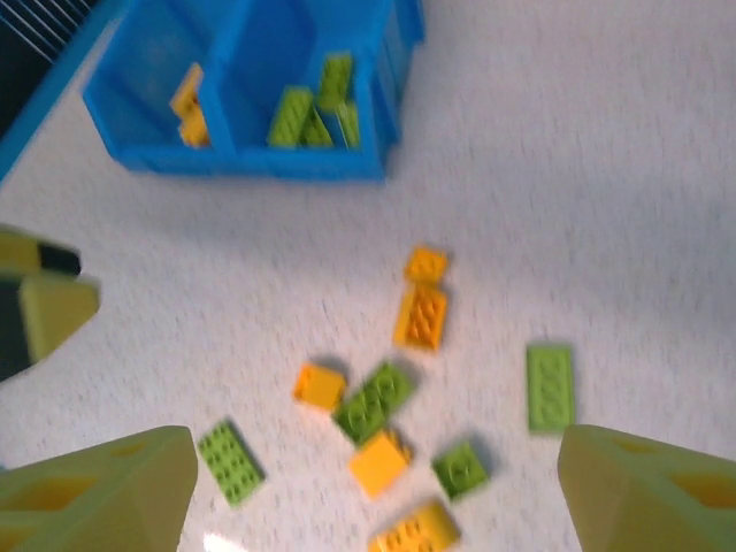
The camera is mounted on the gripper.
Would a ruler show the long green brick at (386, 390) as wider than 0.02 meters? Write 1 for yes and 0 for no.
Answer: 1
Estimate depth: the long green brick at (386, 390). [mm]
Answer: about 350 millimeters
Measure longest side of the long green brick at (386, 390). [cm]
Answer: about 6.5 centimeters
